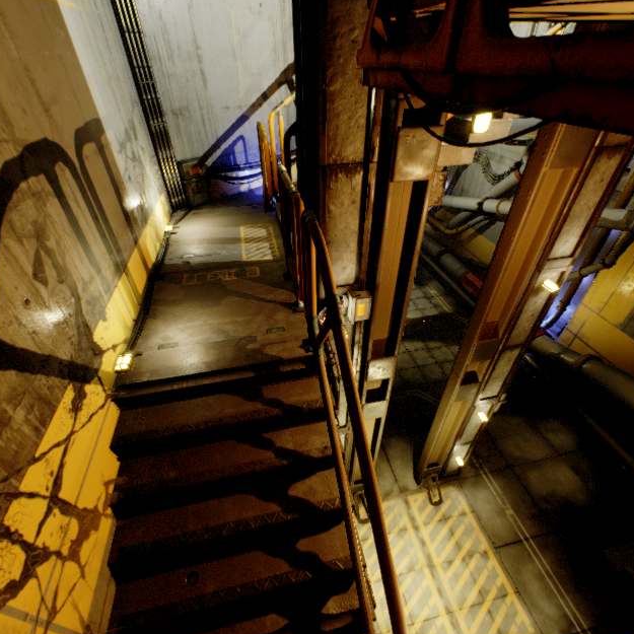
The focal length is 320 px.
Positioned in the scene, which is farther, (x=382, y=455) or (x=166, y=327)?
(x=382, y=455)

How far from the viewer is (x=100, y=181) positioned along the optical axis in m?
3.33

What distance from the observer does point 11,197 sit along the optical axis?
2028mm

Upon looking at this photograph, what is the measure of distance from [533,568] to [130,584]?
7.88 m

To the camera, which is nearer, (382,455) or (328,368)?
(328,368)

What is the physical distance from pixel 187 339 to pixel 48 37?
2.80m

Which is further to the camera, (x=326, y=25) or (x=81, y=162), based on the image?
(x=81, y=162)

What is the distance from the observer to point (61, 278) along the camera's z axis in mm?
2417

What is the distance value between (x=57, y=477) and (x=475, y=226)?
16.7 m

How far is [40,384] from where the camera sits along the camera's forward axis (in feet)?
6.67

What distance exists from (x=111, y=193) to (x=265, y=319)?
84.7 inches

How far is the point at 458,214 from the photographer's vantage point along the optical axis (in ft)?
49.8

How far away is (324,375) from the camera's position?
2931mm

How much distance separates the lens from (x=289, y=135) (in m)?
3.61

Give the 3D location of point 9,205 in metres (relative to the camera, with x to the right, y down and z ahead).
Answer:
(-1.89, -0.69, 2.00)

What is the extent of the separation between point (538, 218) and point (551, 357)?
8416mm

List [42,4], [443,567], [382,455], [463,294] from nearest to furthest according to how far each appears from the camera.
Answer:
[42,4]
[443,567]
[382,455]
[463,294]

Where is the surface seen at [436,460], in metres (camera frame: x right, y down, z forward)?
(2.86, 3.42, 7.74)

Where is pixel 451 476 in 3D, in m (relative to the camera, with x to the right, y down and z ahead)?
(3.41, 4.03, 8.19)

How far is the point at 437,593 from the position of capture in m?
6.38

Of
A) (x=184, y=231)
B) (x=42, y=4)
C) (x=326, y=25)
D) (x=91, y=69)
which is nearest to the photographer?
(x=326, y=25)

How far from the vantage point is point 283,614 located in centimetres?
258

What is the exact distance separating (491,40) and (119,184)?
158 inches
